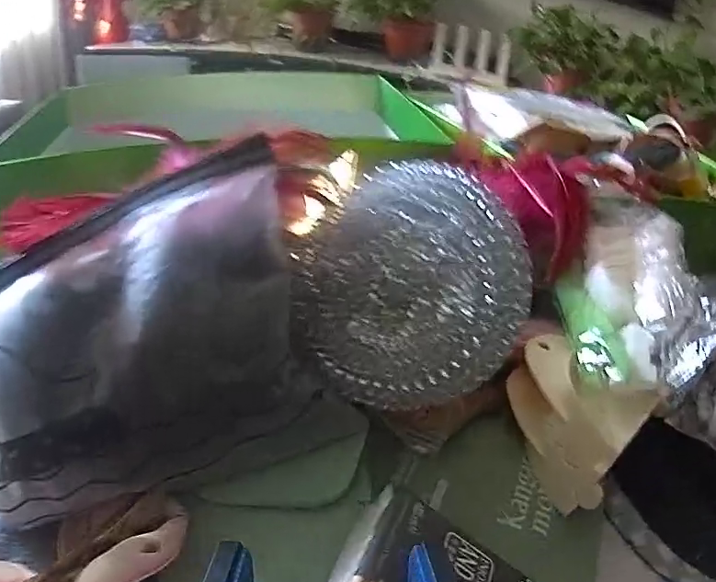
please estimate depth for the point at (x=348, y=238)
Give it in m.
About 0.171 m.

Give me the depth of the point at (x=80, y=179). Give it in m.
About 0.265 m.

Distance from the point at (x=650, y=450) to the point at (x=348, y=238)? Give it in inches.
About 6.1 in.

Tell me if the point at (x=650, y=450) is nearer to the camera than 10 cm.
No.

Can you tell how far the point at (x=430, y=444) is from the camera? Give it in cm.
About 18.0 cm.

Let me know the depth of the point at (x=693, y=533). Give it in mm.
About 178 mm.

